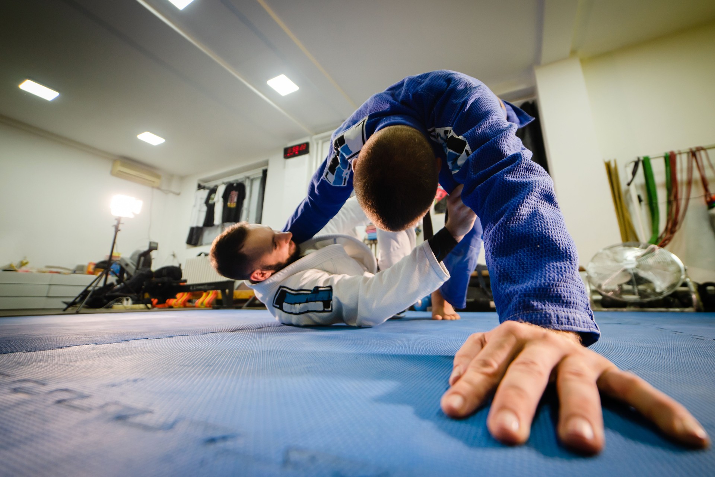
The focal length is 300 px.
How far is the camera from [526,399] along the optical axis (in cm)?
24

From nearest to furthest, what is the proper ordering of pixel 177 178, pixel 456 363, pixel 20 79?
pixel 456 363 < pixel 20 79 < pixel 177 178

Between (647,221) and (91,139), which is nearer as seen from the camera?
(647,221)

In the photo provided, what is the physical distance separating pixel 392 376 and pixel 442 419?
15 centimetres

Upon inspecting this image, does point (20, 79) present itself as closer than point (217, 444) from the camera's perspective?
No

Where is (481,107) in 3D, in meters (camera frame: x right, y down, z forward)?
(0.27, -0.28, 0.65)

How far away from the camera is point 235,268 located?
1.34m

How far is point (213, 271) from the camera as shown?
4.57m

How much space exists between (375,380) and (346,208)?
1501mm

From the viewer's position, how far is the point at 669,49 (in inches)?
114

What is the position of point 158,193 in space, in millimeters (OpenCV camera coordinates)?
(-3896, -878, 5855)

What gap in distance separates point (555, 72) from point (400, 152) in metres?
3.32

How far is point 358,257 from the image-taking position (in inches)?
62.2

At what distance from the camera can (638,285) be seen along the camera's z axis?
6.12 ft

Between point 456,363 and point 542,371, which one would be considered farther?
point 456,363

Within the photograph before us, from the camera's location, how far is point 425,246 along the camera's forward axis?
0.91m

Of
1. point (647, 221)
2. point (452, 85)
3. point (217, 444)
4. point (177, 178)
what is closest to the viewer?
point (217, 444)

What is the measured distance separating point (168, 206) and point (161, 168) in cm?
74

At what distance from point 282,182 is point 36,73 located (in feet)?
9.48

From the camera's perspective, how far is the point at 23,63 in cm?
314

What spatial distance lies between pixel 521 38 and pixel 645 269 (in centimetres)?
232

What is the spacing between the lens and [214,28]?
281 cm

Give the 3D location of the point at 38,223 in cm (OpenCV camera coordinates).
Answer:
(-467, -22, 437)
